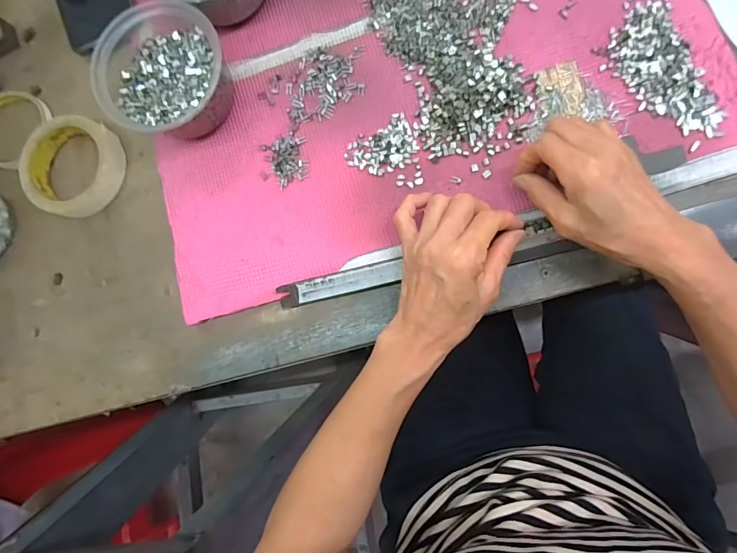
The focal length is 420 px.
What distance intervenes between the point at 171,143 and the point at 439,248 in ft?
0.989

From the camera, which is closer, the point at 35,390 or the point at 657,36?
the point at 657,36

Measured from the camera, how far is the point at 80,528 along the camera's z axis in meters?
0.631

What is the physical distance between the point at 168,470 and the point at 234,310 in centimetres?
65.6

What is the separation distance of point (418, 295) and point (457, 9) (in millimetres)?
272

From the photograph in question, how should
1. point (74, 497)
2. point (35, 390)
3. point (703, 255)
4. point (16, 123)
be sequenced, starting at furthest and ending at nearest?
point (74, 497)
point (16, 123)
point (35, 390)
point (703, 255)

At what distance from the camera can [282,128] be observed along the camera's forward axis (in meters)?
0.403

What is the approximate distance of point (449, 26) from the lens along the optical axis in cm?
37.3

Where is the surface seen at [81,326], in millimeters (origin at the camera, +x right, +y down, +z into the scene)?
(-277, 48, 432)

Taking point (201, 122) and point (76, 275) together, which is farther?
point (76, 275)

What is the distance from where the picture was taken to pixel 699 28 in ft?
1.089

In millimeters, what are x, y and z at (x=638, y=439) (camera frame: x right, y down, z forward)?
(293, 176, 430)

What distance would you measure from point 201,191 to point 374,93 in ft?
0.622

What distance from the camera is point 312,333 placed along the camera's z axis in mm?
389

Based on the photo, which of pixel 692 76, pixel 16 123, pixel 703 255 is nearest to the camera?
pixel 703 255

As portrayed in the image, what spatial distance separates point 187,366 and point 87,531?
42.7 centimetres

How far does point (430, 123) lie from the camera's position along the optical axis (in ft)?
1.214

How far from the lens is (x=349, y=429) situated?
1.069ft

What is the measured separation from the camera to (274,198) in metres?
0.397

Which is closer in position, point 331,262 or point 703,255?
point 703,255

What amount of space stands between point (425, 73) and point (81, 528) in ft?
2.472

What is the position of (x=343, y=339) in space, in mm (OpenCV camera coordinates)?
(-22, 57, 383)

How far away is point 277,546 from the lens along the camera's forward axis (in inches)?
12.58
